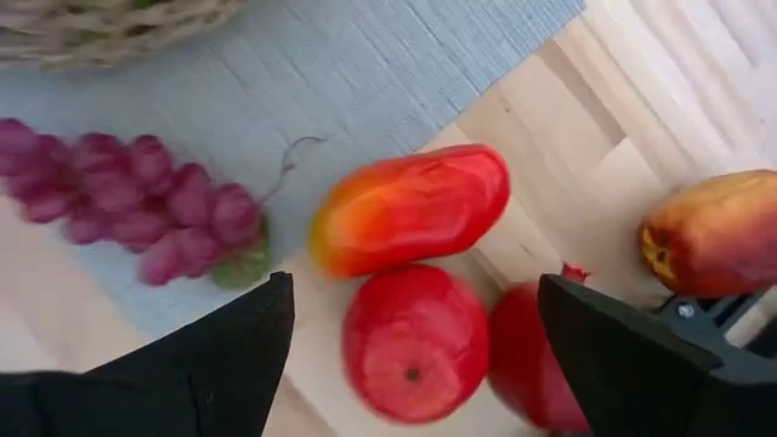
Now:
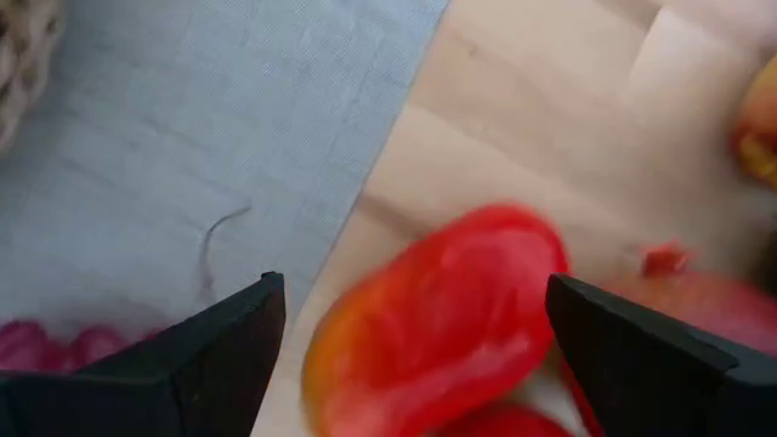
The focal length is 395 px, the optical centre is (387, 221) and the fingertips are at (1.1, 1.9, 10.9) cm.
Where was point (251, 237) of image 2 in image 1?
[319, 159]
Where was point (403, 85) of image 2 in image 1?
[456, 109]
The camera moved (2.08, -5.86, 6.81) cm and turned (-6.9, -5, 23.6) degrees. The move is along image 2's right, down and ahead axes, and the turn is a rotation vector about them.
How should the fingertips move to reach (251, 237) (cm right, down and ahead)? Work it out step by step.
In image 1: (319, 159)
Lens distortion: small
With the camera's turn undone = (319, 159) rotated by (6.9, 5, -23.6) degrees = (323, 138)
Shift in y = 138 - 237 = -99 px
Pixels from centre = 138 - 221 = -83 px
Depth = (focal length · move down - pixels from centre · move ahead) / shift = (395 · (-5.86) - (-83) · 6.81) / (-99) = (-2314.7 - (-565.23)) / (-99) = -1749.47 / (-99) = 17.7 cm
Right of the camera = (x - centre x) · depth / focal length = (251 - 387) · 17.7 / 395 = -6.1 cm
Down from the camera = (y - centre y) · depth / focal length = (237 - 221) · 17.7 / 395 = 0.7 cm
Offset = (right, down, depth) - fingertips = (-6.1, 0.7, 17.7) - (1.1, 1.9, 10.9) = (-7.2, -1.2, 6.8) cm
Would the fingertips close on that exact spot? no
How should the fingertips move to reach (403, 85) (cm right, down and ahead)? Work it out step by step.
In image 1: (456, 109)
Lens distortion: small
With the camera's turn undone = (456, 109) rotated by (6.9, 5, -23.6) degrees = (431, 28)
Shift in y = 28 - 85 = -57 px
Pixels from centre = 28 - 221 = -193 px
Depth = (focal length · move down - pixels from centre · move ahead) / shift = (395 · (-5.86) - (-193) · 6.81) / (-57) = (-2314.7 - (-1314.33)) / (-57) = -1000.37 / (-57) = 17.6 cm
Right of the camera = (x - centre x) · depth / focal length = (403 - 387) · 17.6 / 395 = 0.7 cm
Down from the camera = (y - centre y) · depth / focal length = (85 - 221) · 17.6 / 395 = -6.1 cm
Offset = (right, down, depth) - fingertips = (0.7, -6.1, 17.6) - (1.1, 1.9, 10.9) = (-0.4, -8.0, 6.7) cm
Would the fingertips close on that exact spot? no
